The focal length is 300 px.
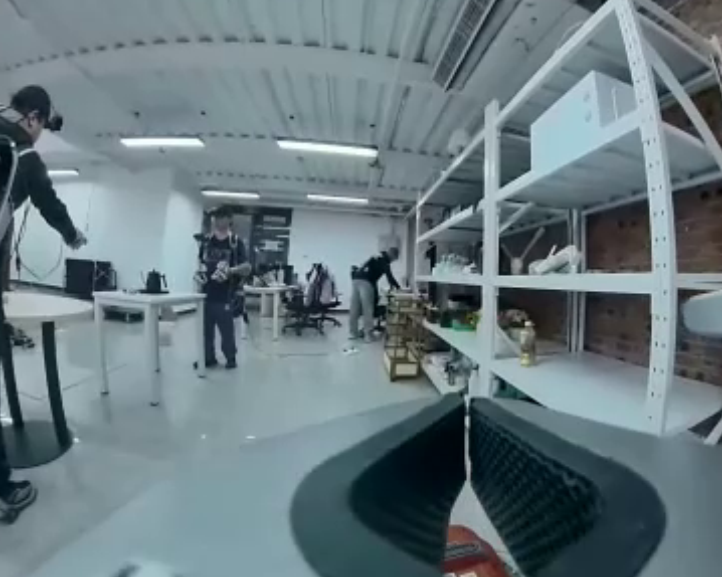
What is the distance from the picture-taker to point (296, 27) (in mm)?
1988

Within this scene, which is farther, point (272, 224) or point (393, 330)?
point (272, 224)

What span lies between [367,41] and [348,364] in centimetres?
321.2

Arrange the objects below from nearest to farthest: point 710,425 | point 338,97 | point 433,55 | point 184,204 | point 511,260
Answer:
1. point 710,425
2. point 511,260
3. point 433,55
4. point 338,97
5. point 184,204

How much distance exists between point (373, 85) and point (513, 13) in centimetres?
179.8

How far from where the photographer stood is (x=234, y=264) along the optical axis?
10.320 feet

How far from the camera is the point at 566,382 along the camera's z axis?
978 mm

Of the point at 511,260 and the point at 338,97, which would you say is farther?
the point at 338,97

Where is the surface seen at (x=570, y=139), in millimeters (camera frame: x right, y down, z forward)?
(688, -511, 784)

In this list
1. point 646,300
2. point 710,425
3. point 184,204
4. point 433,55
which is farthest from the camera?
point 184,204

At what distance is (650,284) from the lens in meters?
0.470

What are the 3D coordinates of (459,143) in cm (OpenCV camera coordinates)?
(73.6, -115.9, 215.0)

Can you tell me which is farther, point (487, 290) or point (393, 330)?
point (393, 330)

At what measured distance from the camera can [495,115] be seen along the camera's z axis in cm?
131.2

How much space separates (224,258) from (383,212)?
3.804 m

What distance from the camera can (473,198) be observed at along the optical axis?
111.61 inches

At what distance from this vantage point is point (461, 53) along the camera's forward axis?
164.9 cm

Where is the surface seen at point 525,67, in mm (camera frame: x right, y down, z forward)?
(1072, -1581, 1578)

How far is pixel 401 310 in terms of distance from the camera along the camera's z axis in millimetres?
3111

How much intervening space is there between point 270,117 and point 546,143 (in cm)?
364.3

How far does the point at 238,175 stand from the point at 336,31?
4.533 meters

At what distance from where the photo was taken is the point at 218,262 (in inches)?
121.41

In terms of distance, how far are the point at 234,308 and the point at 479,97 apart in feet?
10.073
